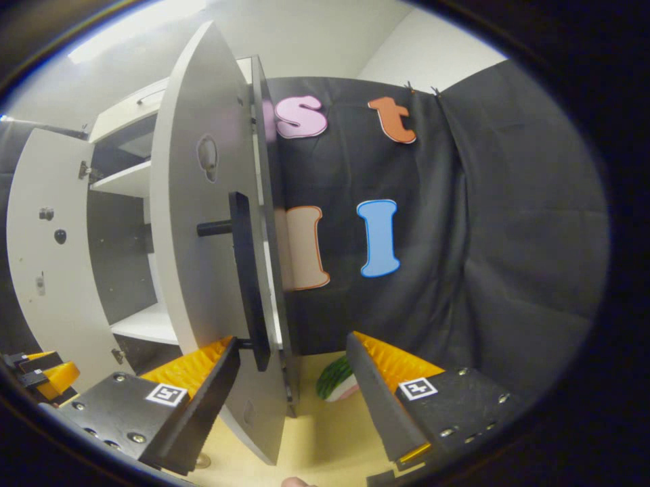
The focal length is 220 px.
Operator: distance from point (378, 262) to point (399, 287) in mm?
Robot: roughly 140 millimeters
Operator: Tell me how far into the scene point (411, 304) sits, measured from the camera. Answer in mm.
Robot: roughly 761 millimeters
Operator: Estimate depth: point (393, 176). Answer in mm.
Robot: roughly 711 millimeters
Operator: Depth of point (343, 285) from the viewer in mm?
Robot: roughly 738 millimeters
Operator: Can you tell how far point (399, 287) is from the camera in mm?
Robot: roughly 751 millimeters
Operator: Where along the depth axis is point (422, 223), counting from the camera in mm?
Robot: roughly 732 millimeters
